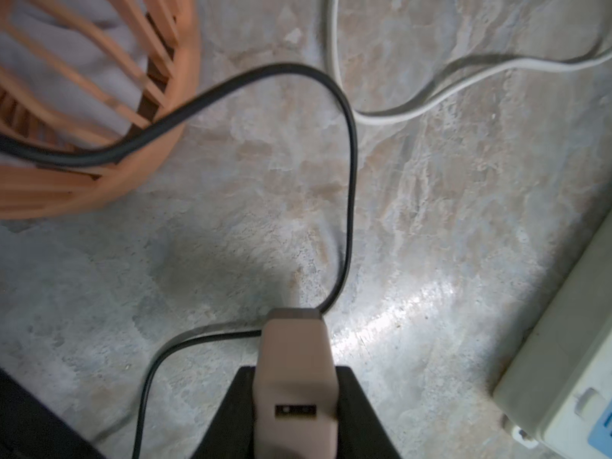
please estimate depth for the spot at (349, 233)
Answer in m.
around 0.130 m

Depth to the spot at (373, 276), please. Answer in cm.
around 13.7 cm

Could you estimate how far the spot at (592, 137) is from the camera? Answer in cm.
around 15.5 cm

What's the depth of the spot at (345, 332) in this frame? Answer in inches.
around 5.4 in

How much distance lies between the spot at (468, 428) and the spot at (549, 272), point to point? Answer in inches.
around 4.1 in

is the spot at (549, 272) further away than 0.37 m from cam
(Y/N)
N

